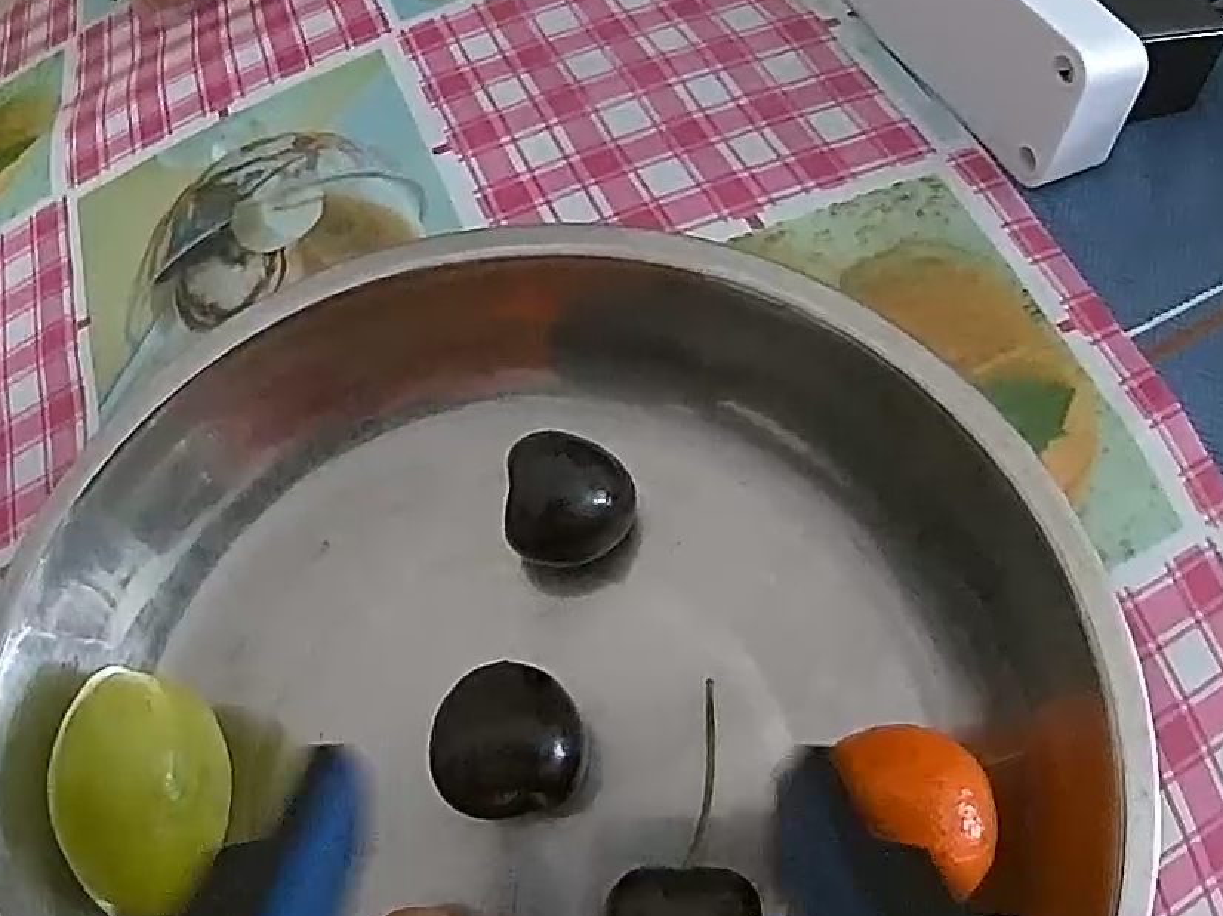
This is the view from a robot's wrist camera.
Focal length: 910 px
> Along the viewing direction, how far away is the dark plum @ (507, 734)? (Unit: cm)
around 15.5cm
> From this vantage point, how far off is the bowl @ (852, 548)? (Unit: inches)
around 7.0in
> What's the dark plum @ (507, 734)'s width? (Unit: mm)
around 28mm
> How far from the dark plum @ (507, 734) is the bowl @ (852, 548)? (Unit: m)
around 0.078m
